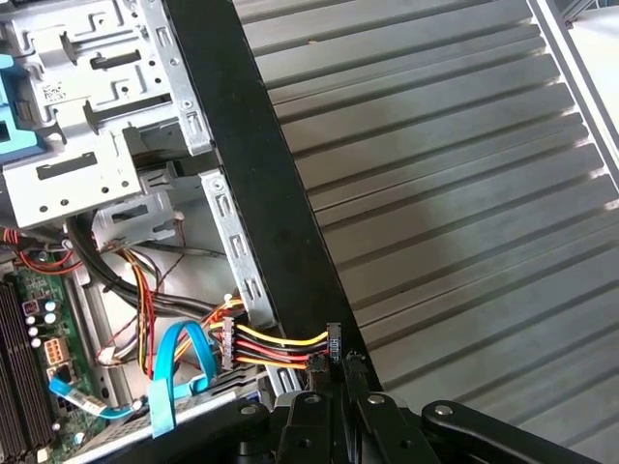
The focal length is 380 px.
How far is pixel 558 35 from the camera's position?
45.2 centimetres

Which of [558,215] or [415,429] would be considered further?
[558,215]

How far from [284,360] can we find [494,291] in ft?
0.962

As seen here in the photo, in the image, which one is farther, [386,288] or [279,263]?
[386,288]

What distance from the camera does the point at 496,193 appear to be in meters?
0.411

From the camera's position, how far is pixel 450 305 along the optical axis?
0.381 m

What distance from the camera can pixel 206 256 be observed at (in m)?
0.344

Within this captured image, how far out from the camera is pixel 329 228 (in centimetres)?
37.9

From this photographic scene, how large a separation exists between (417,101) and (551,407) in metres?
0.344

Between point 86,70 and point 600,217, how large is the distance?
0.503 metres

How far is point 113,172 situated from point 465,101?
0.378 metres

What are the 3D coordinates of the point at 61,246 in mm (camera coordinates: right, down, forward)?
(-200, 7, 306)

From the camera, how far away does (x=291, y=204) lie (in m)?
0.194

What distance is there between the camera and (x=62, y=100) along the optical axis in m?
0.198

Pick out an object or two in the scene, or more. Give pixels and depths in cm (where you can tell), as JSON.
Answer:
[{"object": "black connector", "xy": [228, 343], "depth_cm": 17.4}, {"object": "blue data cable", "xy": [169, 371]}]

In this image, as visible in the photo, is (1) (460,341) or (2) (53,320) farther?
(1) (460,341)

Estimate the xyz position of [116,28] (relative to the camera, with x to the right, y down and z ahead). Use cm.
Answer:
(-10.7, -11.6, 21.0)

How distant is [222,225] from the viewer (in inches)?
7.60
